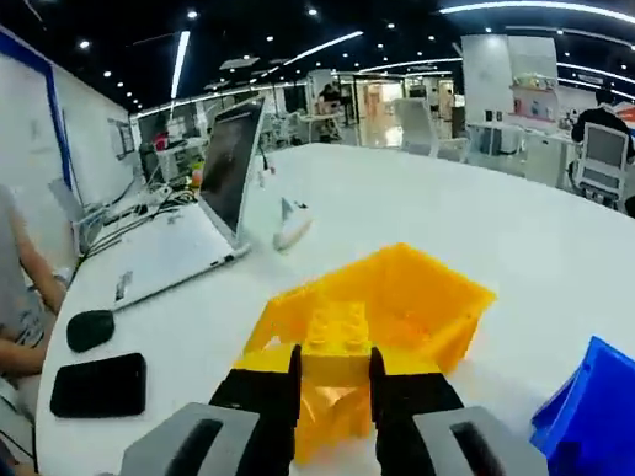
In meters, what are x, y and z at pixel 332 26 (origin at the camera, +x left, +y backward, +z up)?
(-0.188, -3.238, 3.498)

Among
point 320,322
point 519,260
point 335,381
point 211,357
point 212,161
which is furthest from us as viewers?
point 212,161

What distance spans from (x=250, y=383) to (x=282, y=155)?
1255 millimetres

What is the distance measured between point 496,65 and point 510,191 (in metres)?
4.483

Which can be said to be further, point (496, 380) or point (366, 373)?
point (496, 380)

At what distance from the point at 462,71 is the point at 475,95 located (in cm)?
55.7

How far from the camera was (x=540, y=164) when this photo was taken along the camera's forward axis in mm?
1894

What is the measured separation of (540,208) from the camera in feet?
1.390

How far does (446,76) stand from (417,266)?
5.399m

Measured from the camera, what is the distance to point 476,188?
566 millimetres

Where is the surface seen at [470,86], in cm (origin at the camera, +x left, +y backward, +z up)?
(-276.1, -352.2, 275.1)

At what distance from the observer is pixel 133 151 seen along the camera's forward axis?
475.7 centimetres

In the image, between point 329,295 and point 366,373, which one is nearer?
point 366,373

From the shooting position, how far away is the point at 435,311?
21.3 centimetres

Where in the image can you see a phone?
[95, 385]

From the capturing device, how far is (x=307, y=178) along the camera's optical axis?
78.7 centimetres

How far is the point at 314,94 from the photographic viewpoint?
15.518ft

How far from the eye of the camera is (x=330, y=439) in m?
0.152
